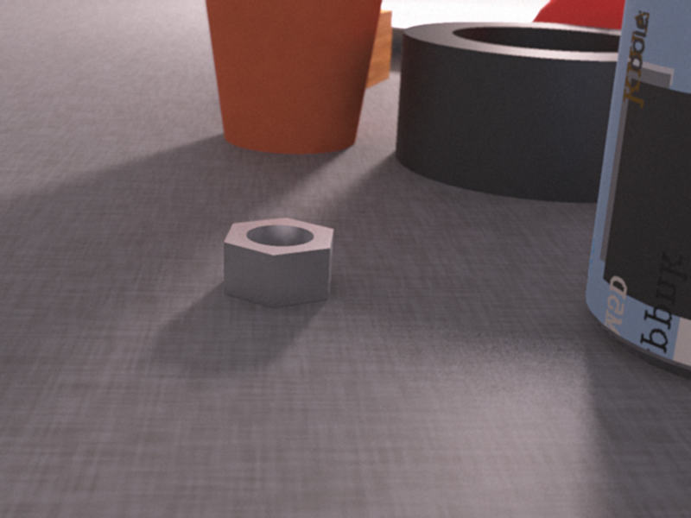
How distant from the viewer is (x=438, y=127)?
345 mm

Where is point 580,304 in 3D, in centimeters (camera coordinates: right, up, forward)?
(5.9, -1.1, 24.5)

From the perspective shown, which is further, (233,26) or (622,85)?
(233,26)

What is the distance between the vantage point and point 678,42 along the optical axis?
0.190 meters

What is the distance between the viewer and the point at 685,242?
19.6 cm

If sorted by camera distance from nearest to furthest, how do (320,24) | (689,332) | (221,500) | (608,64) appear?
(221,500)
(689,332)
(608,64)
(320,24)

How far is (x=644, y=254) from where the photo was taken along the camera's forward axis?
205mm

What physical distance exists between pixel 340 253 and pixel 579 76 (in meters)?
0.106

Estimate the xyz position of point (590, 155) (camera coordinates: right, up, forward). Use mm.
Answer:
(82, 34, 327)

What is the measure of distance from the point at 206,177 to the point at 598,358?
0.172 metres

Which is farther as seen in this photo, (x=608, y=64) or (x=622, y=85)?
(x=608, y=64)

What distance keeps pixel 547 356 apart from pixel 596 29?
0.760 feet

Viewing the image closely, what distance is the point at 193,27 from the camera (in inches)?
29.57

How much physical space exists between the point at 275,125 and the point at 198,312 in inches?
6.26

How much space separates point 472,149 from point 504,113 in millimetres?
18

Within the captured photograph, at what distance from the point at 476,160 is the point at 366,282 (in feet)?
0.334

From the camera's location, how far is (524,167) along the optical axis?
330 mm

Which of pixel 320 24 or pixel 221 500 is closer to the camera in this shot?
pixel 221 500

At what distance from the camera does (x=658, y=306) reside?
204 millimetres

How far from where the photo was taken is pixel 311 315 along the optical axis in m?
0.230

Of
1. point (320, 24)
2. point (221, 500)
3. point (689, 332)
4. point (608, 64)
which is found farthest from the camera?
point (320, 24)

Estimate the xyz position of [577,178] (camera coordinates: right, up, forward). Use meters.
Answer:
(0.078, 0.027, 0.329)

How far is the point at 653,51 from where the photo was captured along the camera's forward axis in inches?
7.75
